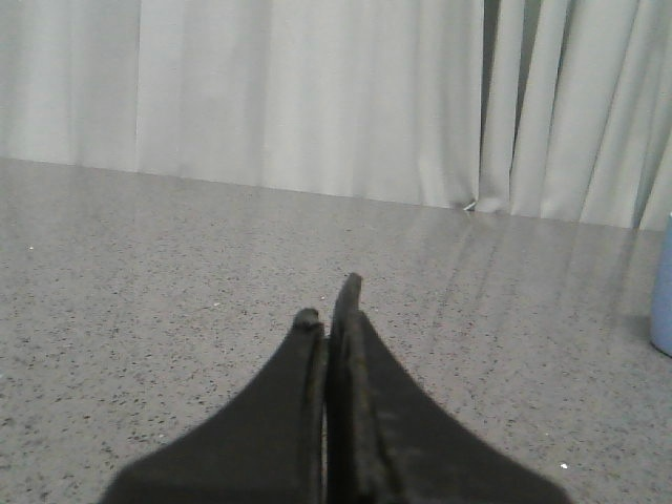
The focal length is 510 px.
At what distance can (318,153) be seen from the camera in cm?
77.6

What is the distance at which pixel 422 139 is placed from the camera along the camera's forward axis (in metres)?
0.783

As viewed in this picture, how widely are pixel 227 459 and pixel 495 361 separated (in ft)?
1.081

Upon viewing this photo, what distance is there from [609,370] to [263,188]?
0.537 metres

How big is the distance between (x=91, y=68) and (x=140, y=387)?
22.32 inches

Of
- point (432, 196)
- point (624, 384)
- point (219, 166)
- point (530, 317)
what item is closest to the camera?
point (624, 384)

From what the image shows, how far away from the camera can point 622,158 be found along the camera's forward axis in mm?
830

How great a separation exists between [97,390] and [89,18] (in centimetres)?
58.3

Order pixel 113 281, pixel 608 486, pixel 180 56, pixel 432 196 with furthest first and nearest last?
pixel 432 196
pixel 180 56
pixel 113 281
pixel 608 486

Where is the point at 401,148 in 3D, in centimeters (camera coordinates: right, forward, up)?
(9.9, 78.5, 12.2)

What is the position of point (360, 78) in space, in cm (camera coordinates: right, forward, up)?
(3.4, 74.6, 21.8)

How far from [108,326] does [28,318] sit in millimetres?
51

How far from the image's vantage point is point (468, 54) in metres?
0.740

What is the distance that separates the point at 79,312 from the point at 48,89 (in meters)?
0.486

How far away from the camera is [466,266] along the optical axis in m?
0.555

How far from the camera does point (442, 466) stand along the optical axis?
0.062 m

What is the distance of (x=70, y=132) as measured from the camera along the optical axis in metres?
0.731

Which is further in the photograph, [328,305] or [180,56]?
[180,56]

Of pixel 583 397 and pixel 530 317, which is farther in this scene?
pixel 530 317

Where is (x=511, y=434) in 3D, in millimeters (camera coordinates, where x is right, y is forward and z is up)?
(96, 284, -113)

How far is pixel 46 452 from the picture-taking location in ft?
0.751

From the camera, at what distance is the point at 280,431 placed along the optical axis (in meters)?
0.069
